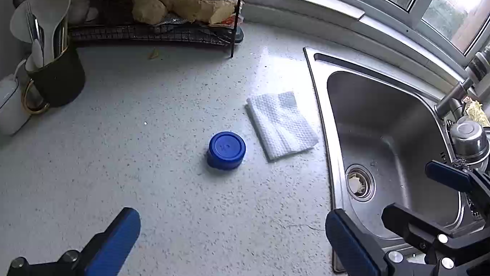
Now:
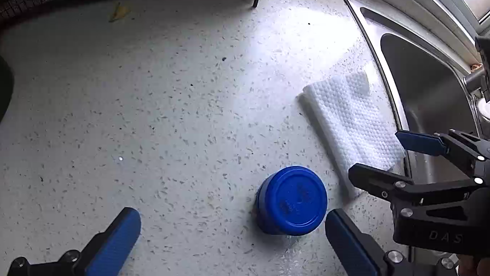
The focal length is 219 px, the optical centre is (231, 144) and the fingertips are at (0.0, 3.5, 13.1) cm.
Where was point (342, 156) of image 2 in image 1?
[265, 137]
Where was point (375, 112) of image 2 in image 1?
[299, 116]
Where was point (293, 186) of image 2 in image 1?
[225, 139]
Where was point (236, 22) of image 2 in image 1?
[217, 65]
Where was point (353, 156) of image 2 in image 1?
[275, 139]
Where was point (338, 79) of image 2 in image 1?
[269, 95]
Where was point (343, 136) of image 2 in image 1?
[268, 126]
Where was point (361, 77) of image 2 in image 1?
[289, 95]
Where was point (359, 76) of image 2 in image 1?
[288, 94]
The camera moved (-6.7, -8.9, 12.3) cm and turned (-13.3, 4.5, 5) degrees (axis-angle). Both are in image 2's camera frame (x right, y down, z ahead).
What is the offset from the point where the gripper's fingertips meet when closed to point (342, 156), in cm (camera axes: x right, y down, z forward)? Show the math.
In image 1: (265, 137)
Lens distortion: too large to triangulate
Depth by eye: about 15.2 cm
Right of the camera: about 8.5 cm
Down from the camera: about 0.9 cm
From the fingertips = (right, down, depth) - fingertips = (8.5, 0.9, 15.2) - (0.0, 3.5, 13.1) = (8.5, -2.6, 2.1) cm
Between the fingers? no
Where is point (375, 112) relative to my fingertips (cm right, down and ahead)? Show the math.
In image 1: (299, 116)
Lens distortion: too large to triangulate
Depth by eye: about 17.3 cm
Right of the camera: about 13.6 cm
Down from the camera: about -3.0 cm
From the fingertips = (right, down, depth) - fingertips = (13.6, -3.0, 17.3) - (0.0, 3.5, 13.1) = (13.6, -6.5, 4.2) cm
Between the fingers? no
